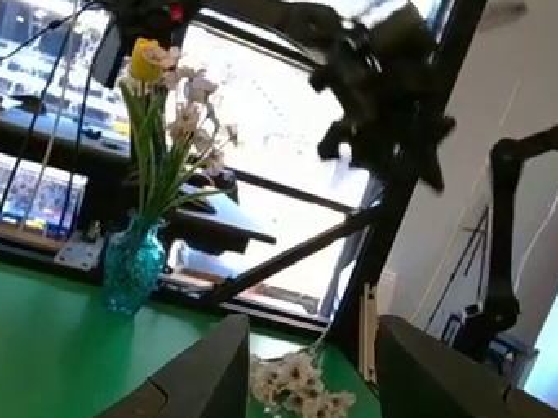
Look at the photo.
Estimate the vase's real width, not how big it looks in the image. Reply in plain English. 7.9 cm wide.
In this picture, how far from the camera is the yellow flower? Reply in plain English. Estimated at 66.1 cm.
I need the length of the vase. Reply in plain English. It comes to about 13.4 cm.
